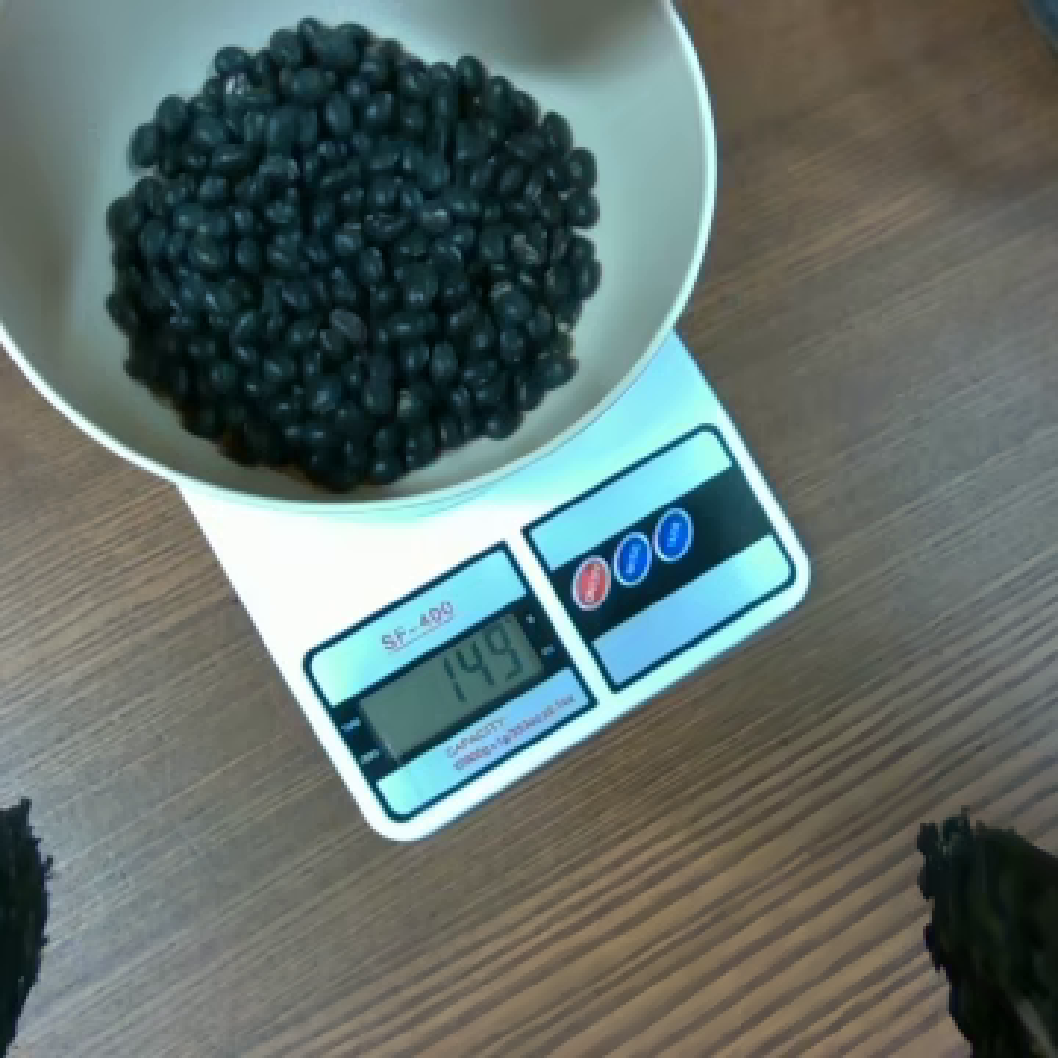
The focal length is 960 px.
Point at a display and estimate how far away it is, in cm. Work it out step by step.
Position in the image: (483, 665)
Opposite edges: (377, 732), (528, 640)
Span in the image = √((528 - 377)² + (732 - 640)²) = 177 px
Real span ≈ 5.0 cm
Depth = focal length · real span / span in the image = 960 · 5.0 / 177 = 27.1 cm
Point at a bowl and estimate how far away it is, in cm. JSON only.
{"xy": [72, 69], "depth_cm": 23.1}
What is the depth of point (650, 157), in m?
0.241
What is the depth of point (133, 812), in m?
0.280
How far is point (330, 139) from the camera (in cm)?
26.7
